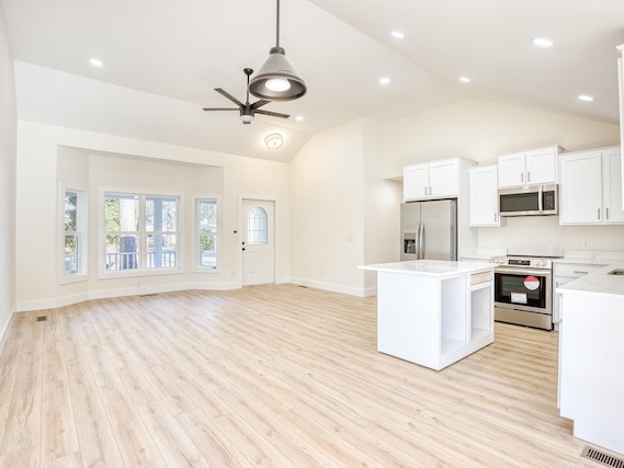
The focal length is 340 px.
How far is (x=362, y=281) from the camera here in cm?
666

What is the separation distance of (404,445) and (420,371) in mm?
1168

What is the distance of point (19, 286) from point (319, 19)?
5985 mm

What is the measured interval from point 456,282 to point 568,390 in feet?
4.65

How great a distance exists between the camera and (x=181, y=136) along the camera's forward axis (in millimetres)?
6691

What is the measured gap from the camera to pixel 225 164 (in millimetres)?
7550

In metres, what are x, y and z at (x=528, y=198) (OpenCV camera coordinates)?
(3.00, -0.49, 4.59)

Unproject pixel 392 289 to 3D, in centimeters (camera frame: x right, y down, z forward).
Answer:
(82, 57, 342)

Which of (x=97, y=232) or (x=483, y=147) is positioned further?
(x=97, y=232)

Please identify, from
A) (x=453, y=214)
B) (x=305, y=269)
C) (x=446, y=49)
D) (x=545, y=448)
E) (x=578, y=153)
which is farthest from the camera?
(x=305, y=269)

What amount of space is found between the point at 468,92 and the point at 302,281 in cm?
521

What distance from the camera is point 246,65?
462cm

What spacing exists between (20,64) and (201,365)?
467cm

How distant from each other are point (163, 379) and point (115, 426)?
2.35 feet

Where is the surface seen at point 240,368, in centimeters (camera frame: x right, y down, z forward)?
(-67, 128, 319)

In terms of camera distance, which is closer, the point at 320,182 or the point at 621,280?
the point at 621,280

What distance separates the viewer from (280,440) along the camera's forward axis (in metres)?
2.08

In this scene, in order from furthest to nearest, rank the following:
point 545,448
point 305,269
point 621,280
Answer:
point 305,269 > point 621,280 > point 545,448

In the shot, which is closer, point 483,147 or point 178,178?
point 483,147

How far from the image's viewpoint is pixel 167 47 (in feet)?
13.6

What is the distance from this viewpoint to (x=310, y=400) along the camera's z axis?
2.57 m

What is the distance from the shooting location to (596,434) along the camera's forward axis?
1987 millimetres

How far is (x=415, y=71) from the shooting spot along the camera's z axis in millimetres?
4831
